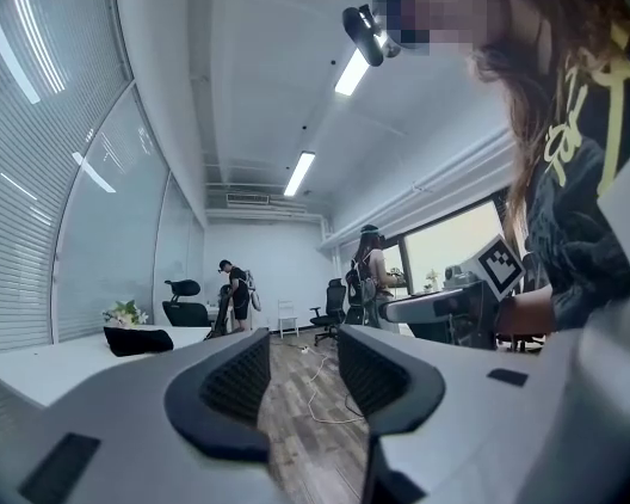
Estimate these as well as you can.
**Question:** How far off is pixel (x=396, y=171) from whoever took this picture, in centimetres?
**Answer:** 263.2 centimetres

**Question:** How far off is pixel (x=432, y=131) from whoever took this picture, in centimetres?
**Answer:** 194.9 centimetres

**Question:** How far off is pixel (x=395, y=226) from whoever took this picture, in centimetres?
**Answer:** 316.0 centimetres

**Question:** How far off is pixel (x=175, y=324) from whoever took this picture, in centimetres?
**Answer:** 127.0 centimetres

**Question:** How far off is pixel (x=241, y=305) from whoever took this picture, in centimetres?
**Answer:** 279.4 centimetres

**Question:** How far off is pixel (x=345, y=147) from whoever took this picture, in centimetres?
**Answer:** 284.1 centimetres

